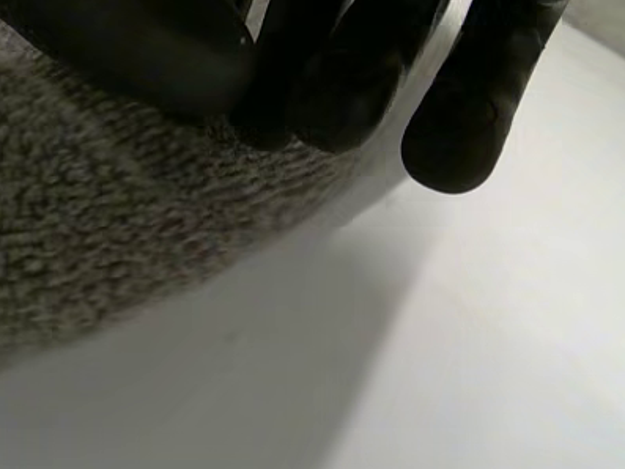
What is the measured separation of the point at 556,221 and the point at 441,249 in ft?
0.26

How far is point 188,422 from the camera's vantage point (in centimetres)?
12.0

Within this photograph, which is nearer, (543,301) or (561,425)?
(561,425)

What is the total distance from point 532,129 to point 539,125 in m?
0.01

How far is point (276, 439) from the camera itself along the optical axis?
0.12 meters

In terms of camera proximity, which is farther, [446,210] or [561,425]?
[446,210]

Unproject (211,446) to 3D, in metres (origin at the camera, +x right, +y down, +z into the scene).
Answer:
(-0.019, 0.040, 0.120)

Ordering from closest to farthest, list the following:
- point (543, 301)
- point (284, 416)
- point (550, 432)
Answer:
1. point (284, 416)
2. point (550, 432)
3. point (543, 301)

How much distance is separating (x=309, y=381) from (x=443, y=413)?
36 millimetres

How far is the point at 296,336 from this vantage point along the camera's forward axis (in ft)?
0.48

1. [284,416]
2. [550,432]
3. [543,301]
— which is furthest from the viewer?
[543,301]

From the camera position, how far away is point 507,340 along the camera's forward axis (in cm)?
18.4

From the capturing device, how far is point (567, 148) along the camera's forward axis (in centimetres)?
33.0

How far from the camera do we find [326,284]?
0.16m

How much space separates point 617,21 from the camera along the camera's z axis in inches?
24.26

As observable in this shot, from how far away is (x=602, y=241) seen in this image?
0.857 ft

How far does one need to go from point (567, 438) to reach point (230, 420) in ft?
0.31

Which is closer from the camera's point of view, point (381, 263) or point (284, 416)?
point (284, 416)

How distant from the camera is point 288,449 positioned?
0.414 feet

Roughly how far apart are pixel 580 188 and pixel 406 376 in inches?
7.09

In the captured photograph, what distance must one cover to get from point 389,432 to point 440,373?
0.087 feet

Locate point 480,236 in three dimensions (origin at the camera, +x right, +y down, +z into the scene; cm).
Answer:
(5.6, 0.1, 21.6)

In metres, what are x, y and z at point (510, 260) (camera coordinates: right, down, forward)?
(0.066, 0.008, 0.214)
